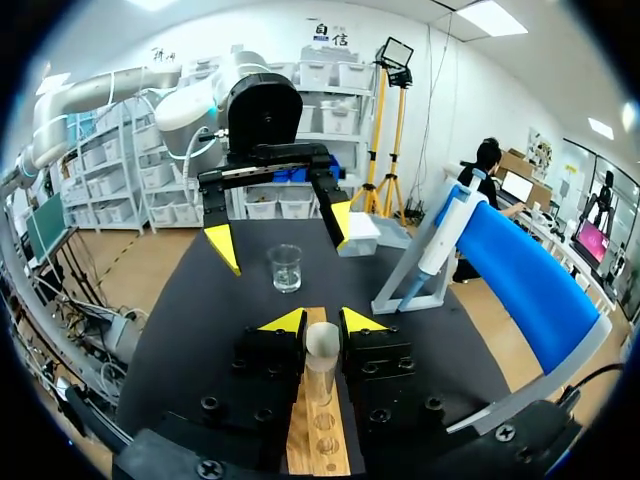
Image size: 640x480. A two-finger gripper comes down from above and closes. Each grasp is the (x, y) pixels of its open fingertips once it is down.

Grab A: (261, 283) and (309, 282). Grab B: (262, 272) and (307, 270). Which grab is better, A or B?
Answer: B

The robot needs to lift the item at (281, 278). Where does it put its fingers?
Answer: [[264, 267], [306, 264]]

